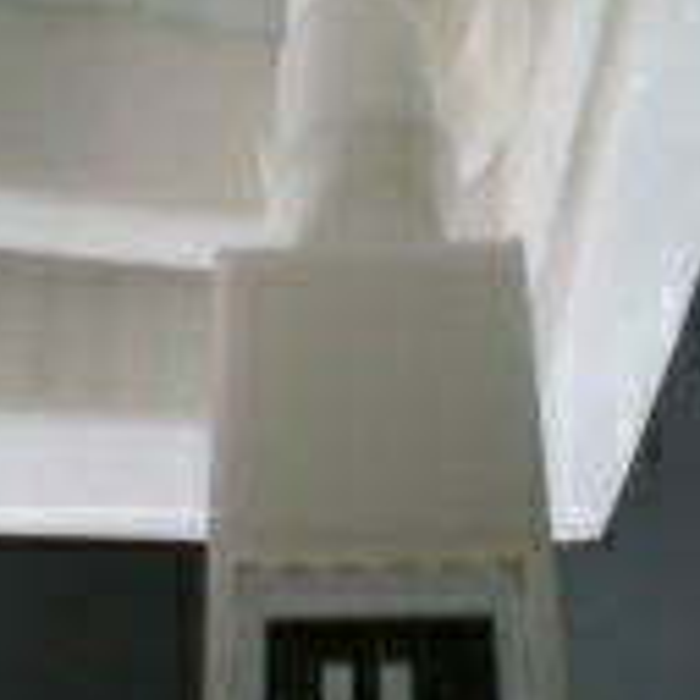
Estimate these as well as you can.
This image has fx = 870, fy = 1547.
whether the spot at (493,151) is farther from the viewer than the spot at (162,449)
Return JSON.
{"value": false}
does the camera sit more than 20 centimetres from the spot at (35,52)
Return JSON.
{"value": false}
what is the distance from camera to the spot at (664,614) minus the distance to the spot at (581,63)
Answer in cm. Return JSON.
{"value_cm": 11.8}
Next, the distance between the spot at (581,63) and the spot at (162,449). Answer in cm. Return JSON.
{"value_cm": 8.0}
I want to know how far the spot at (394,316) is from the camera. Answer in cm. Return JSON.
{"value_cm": 8.0}
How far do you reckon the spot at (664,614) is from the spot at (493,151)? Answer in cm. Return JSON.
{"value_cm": 14.6}
